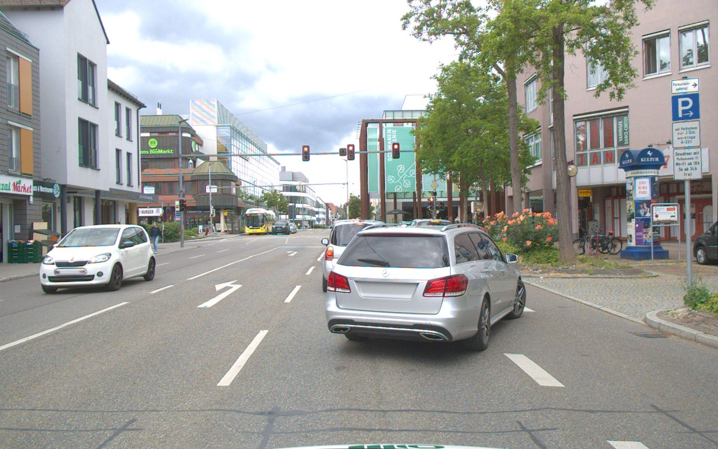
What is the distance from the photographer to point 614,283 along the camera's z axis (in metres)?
15.3

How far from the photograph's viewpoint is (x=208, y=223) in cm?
7938

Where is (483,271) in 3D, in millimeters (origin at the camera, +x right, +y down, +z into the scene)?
(1441, 581, 7323)

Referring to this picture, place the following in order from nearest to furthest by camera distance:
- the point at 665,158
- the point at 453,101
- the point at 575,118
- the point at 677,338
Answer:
the point at 677,338 → the point at 453,101 → the point at 665,158 → the point at 575,118

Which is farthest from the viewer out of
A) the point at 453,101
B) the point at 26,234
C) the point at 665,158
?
the point at 665,158

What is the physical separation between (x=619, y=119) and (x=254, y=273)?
24.9 m

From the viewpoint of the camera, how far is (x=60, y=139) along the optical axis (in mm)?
29315

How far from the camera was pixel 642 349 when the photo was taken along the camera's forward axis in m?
7.52

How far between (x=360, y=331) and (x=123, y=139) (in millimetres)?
41214

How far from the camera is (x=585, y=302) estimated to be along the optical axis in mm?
12190

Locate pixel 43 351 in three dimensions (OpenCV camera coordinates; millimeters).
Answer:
(-3859, 1494, 7239)

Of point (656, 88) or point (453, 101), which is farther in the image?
point (656, 88)

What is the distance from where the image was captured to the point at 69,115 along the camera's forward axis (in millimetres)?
29577

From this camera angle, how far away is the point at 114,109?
4200 cm

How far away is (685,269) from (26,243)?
25128mm

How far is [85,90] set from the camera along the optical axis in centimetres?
3191

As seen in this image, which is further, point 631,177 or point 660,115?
point 660,115

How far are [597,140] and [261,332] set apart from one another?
102 ft

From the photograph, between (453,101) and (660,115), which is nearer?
(453,101)

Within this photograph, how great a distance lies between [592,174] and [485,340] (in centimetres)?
3079

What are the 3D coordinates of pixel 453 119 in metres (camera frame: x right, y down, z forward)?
(4.29, -4.65, 29.20)

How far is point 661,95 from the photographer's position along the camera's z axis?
32.1 metres

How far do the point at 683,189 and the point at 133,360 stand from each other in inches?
1363
